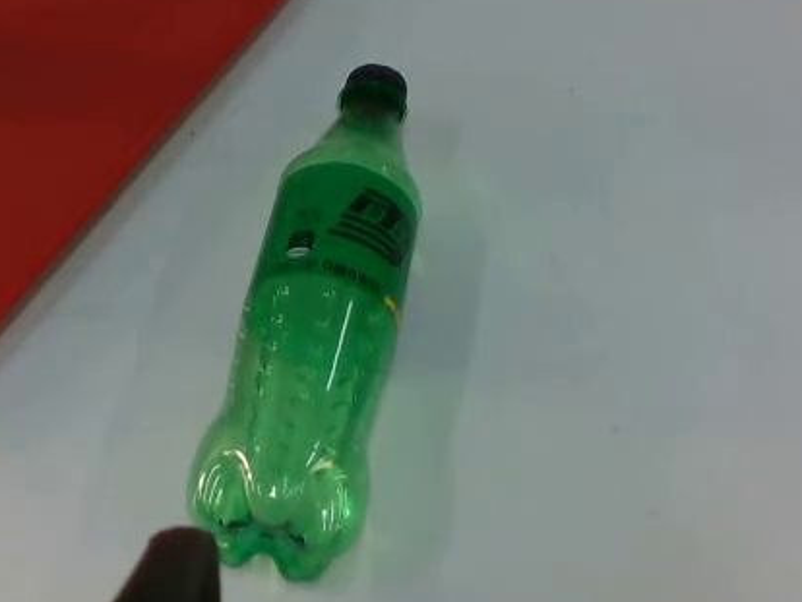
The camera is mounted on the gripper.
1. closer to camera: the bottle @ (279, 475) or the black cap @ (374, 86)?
The bottle
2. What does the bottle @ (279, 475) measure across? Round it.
Approx. 0.06 m
